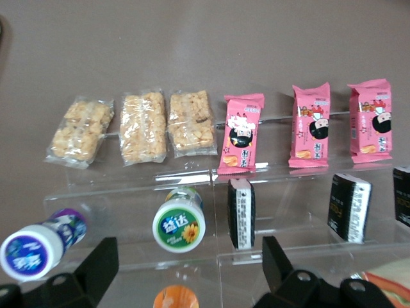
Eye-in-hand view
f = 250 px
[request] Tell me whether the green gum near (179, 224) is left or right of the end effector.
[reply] left
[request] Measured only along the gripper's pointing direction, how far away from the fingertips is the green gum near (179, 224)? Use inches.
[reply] 3.8 inches
